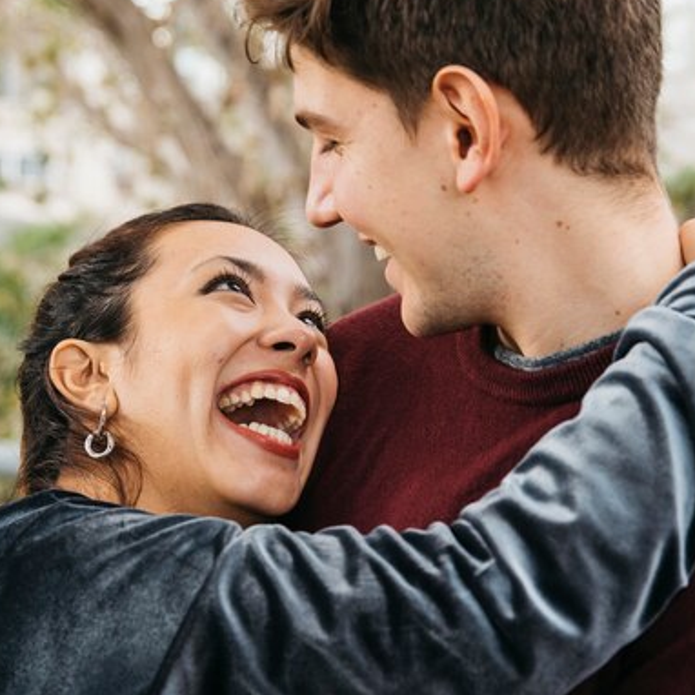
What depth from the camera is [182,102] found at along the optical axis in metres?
4.12

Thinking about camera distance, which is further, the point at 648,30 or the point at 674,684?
the point at 648,30

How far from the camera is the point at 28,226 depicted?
1223 cm

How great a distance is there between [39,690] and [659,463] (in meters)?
0.67

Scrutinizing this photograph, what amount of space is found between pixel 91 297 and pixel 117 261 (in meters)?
0.07

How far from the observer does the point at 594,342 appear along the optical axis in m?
1.43

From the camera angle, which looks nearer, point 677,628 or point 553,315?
point 677,628

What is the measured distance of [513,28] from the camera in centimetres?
144

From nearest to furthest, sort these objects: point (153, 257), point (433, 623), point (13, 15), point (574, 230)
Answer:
1. point (433, 623)
2. point (574, 230)
3. point (153, 257)
4. point (13, 15)

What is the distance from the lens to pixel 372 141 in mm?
1528

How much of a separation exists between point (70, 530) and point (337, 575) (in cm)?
33

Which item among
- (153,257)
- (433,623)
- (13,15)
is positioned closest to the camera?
(433,623)

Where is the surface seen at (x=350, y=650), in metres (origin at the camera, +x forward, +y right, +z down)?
(1.11, 0.00, 0.28)

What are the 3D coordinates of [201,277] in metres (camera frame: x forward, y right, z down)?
(1.71, -0.21, -0.10)

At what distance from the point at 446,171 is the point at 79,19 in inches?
165

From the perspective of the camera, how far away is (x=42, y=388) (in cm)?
180

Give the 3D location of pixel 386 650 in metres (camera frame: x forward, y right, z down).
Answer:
(1.11, 0.04, 0.28)

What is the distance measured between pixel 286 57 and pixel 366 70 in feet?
0.53

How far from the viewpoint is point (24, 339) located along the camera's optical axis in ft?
6.22

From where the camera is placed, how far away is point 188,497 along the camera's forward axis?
5.41 ft

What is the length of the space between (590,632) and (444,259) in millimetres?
588

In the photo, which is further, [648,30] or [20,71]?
[20,71]

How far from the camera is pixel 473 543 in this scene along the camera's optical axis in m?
1.15
